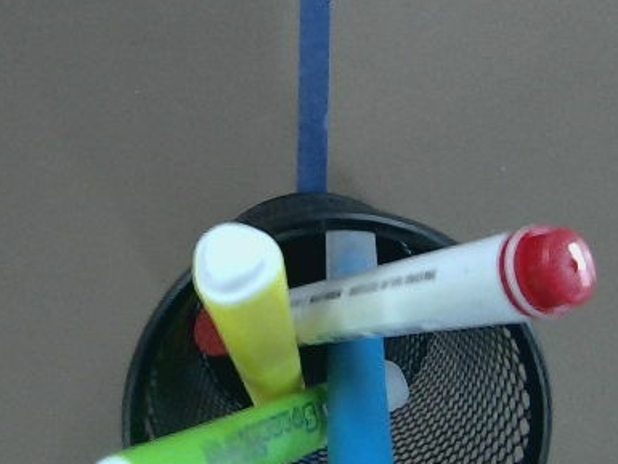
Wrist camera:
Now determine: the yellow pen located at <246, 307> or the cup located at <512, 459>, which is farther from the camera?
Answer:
The cup is the farther one.
